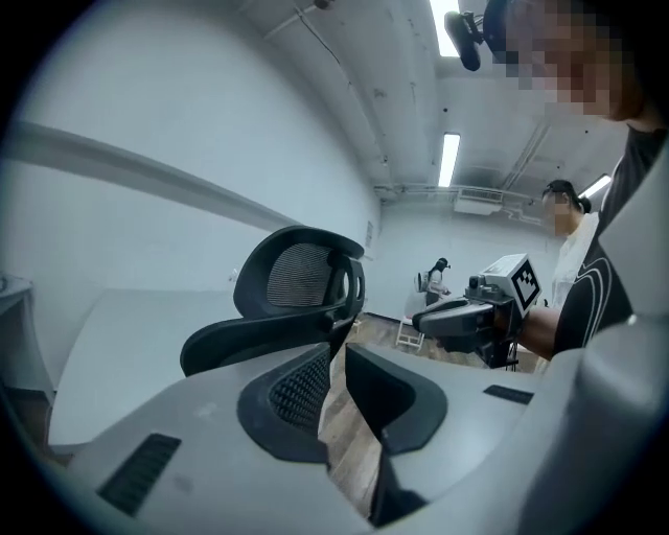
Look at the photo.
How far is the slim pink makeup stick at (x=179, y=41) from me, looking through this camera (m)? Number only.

can't see any slim pink makeup stick

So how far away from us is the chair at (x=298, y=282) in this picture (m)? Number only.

0.28

